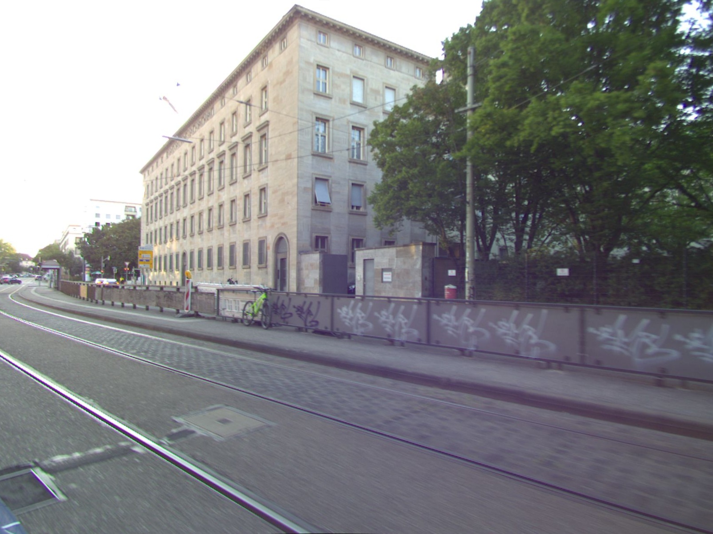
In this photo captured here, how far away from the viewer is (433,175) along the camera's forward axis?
67.2 ft

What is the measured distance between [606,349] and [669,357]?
0.68m

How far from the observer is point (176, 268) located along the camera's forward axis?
5721cm

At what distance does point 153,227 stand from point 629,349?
73.7 metres

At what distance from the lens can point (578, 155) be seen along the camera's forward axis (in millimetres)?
14407

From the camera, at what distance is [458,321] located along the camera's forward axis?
7.80m

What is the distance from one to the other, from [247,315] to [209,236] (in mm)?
37315

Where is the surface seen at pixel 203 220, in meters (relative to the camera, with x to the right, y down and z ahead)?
(-17.03, -5.01, 48.51)

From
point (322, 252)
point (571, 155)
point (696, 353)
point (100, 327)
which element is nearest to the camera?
point (696, 353)

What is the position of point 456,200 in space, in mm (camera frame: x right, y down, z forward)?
(4278, -2825, 19620)

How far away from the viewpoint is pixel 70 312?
17705 mm

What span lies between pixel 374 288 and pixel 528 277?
353 inches

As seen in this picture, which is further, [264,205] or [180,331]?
[264,205]

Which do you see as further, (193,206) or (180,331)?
(193,206)

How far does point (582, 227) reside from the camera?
1535cm

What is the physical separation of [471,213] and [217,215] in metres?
32.8

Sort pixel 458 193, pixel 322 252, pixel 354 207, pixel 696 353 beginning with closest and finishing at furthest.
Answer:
pixel 696 353 < pixel 458 193 < pixel 322 252 < pixel 354 207

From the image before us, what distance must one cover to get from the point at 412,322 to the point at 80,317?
14.0 m

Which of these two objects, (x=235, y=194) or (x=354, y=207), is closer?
(x=354, y=207)

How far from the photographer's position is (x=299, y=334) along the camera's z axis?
34.1ft

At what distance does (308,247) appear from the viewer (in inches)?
1257

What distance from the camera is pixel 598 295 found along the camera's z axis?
16634 millimetres

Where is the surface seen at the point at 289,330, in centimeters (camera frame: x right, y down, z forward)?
(-169, 154, 1104)
